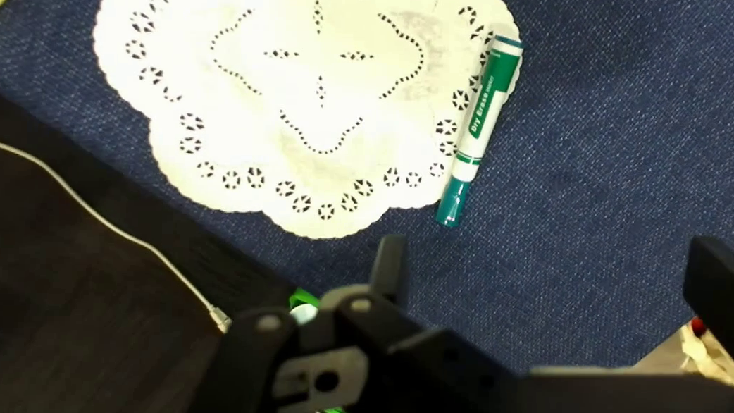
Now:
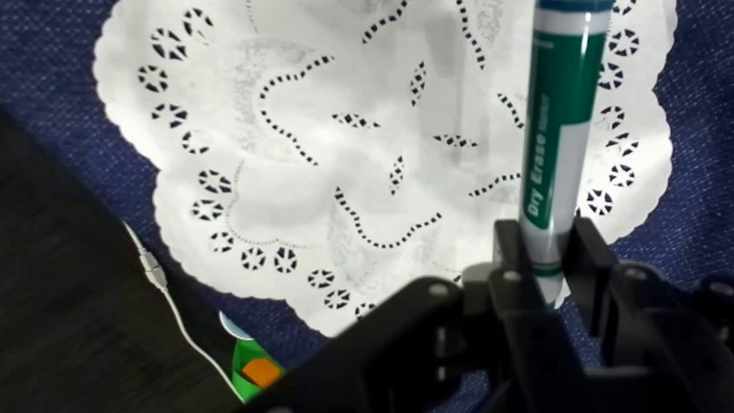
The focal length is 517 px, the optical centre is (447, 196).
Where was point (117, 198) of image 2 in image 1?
[122, 144]
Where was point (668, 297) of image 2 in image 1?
on the gripper
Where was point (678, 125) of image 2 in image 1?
[520, 5]
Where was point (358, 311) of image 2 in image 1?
[320, 212]
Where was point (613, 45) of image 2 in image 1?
out of view
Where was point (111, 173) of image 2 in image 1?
[119, 128]
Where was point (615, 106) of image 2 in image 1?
[467, 7]
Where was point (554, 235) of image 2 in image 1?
moved
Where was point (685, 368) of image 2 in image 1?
on the gripper
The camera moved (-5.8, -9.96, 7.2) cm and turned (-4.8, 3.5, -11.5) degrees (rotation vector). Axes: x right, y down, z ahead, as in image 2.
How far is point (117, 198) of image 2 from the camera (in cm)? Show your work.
Same point in image 1: (122, 144)
Lens distortion: small
Without the rotation = (122, 144) rotated by (4.8, -3.5, 11.5) degrees = (93, 26)
Disparity in y = 26 - 198 = -172 px
Pixels from centre = 26 - 196 = -170 px
Depth = (focal length * move down - pixels from centre * move ahead) / disparity = (517 * (-9.96) - (-170) * 7.2) / (-172) = (-5149.32 - (-1224)) / (-172) = -3925.32 / (-172) = 22.8 cm
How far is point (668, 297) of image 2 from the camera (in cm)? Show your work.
Same point in image 1: it moves with the camera, so can't triangulate
Depth by eye ≈ 12.1 cm
